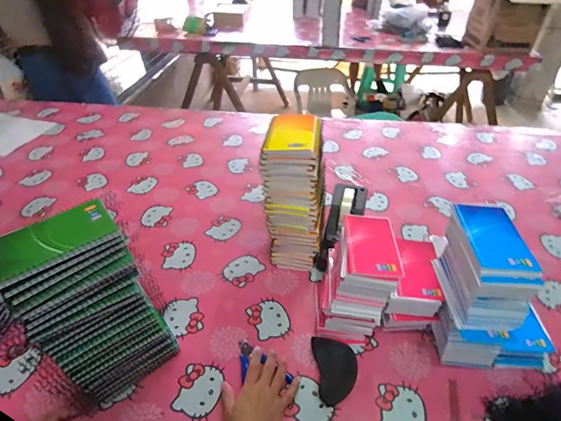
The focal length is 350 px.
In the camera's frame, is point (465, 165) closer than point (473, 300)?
No

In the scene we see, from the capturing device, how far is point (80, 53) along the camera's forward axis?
1.502m

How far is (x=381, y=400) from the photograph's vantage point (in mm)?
539

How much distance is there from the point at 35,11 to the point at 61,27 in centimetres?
9.3

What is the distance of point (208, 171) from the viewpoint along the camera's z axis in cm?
101.6

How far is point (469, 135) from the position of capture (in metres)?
1.168

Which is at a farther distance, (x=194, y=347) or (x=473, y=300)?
(x=194, y=347)

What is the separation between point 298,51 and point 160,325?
1.868 m

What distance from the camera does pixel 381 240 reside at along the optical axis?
0.567m

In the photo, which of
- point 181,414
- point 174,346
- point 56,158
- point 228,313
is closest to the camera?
point 181,414

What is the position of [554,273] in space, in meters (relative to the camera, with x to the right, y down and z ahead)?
(0.577, 0.133, 0.714)

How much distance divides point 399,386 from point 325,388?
121mm

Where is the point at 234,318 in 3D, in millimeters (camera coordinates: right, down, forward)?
(-85, 203, 649)

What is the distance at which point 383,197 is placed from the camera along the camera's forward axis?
3.011 feet

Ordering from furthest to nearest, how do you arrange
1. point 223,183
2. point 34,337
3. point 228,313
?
point 223,183, point 228,313, point 34,337

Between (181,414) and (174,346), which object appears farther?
(174,346)

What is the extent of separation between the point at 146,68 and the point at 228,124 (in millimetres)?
1578

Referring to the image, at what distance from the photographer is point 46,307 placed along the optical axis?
41.1cm

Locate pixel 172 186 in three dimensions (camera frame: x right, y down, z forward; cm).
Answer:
(-30.1, -6.7, 97.2)

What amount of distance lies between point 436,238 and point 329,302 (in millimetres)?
382

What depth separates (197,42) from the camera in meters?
2.084

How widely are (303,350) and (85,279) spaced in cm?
36.7

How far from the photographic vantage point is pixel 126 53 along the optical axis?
2.179 meters
